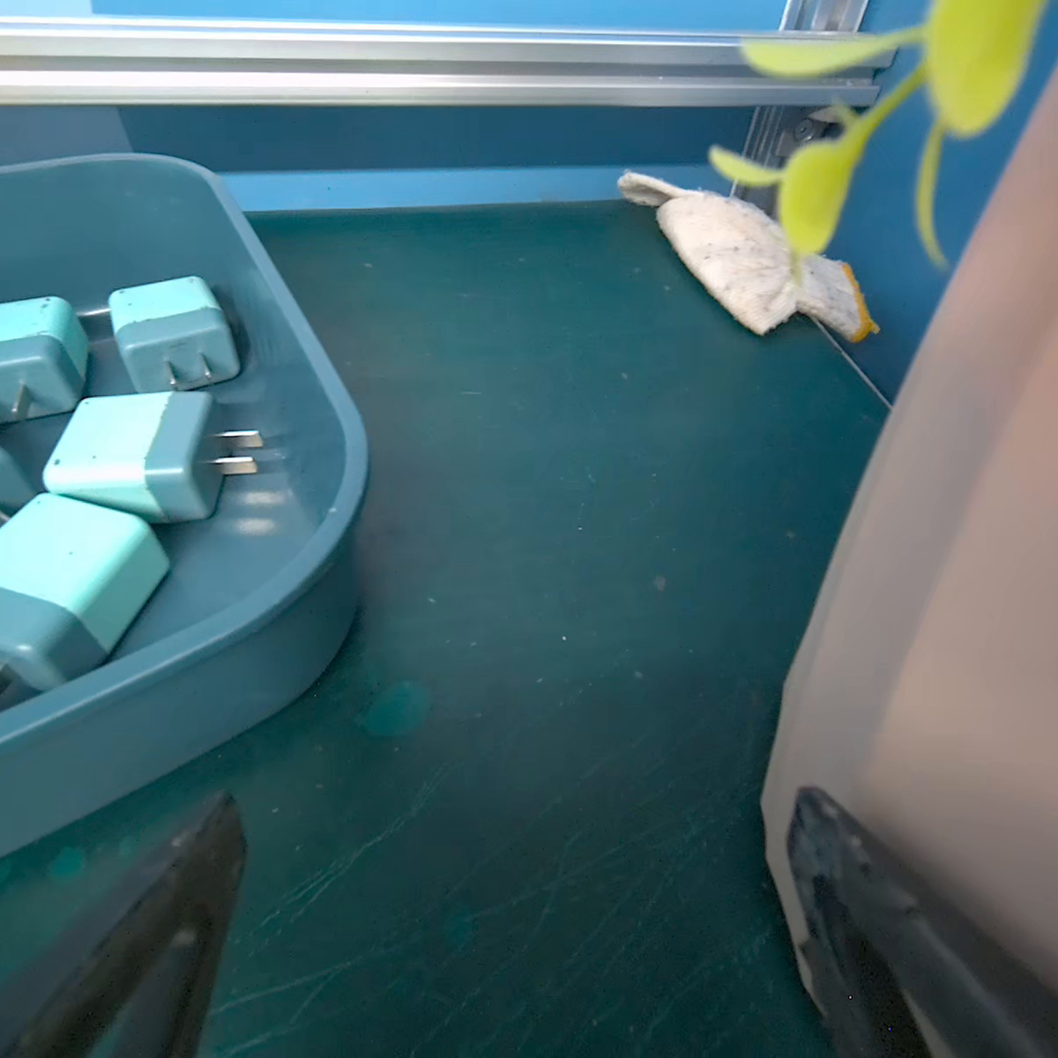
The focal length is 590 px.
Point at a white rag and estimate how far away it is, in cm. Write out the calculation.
Position in the image: (727, 240)
Opposite edges: (619, 182), (862, 338)
Apparent size = sqrt((862 - 619)**2 + (338 - 182)**2) = 289 px
Real size ~ 18.1 cm
Distance = focal length * real size / apparent size = 590 * 18.1 / 289 = 37.0 cm
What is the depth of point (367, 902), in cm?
14.6
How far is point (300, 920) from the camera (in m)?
0.143
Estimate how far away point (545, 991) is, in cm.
13.7
